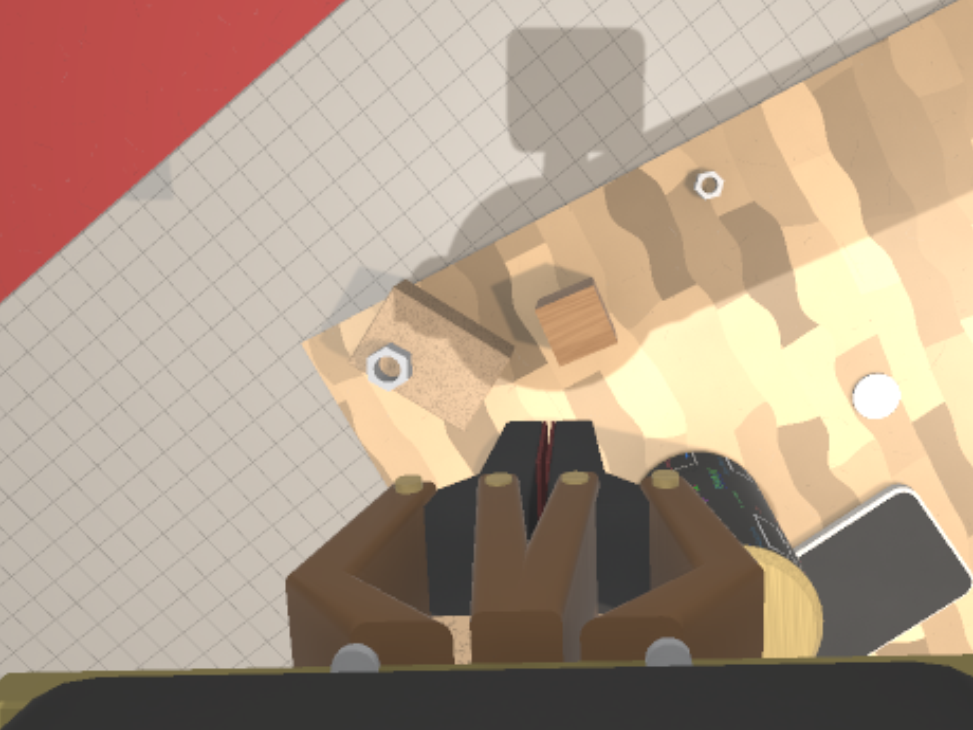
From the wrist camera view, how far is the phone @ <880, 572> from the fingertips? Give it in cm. ~31.8 cm
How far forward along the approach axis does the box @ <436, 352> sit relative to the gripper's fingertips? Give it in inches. ~7.8 in
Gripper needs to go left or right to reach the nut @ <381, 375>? left
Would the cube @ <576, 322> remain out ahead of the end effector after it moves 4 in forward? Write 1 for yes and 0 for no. 1
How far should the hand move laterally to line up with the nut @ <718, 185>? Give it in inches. right: 2.9 in
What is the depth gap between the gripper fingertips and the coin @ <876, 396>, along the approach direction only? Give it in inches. ~8.9 in
